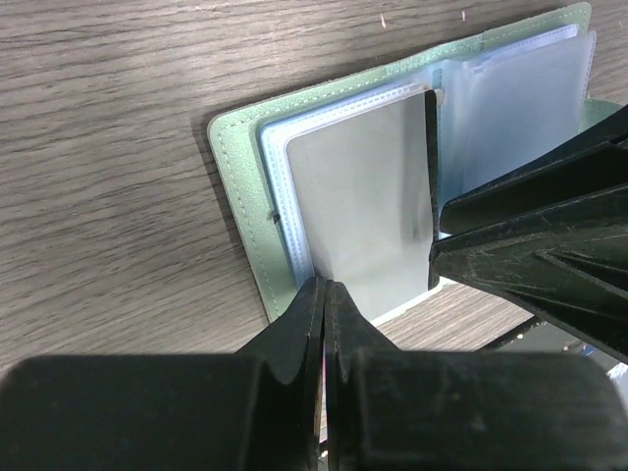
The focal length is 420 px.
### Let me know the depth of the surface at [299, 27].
approximately 12.1 cm

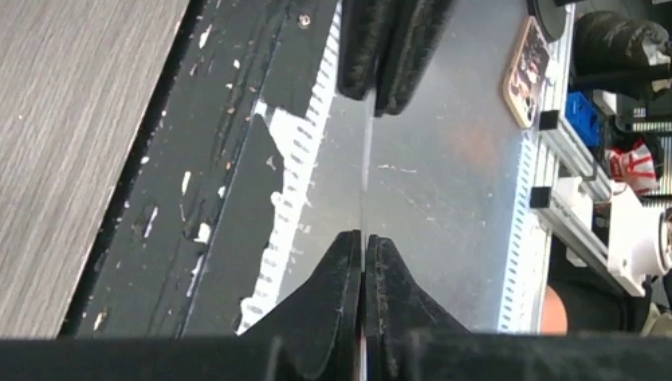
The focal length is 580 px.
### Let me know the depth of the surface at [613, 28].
approximately 313.2 cm

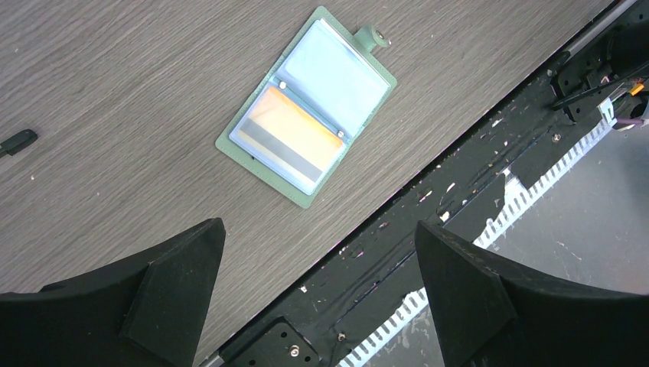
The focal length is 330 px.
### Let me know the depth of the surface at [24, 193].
approximately 25.6 cm

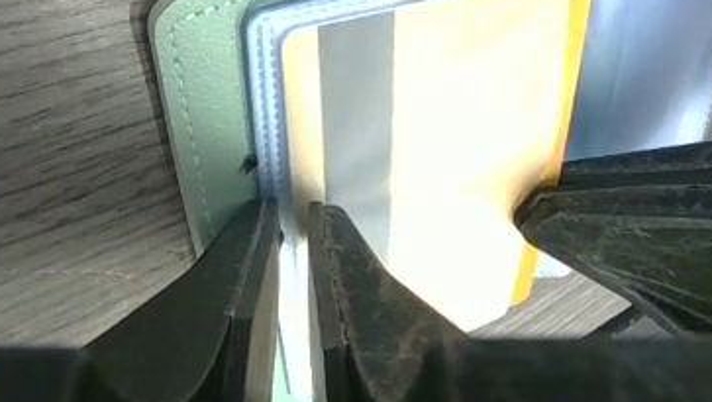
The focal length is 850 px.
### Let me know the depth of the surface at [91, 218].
approximately 12.9 cm

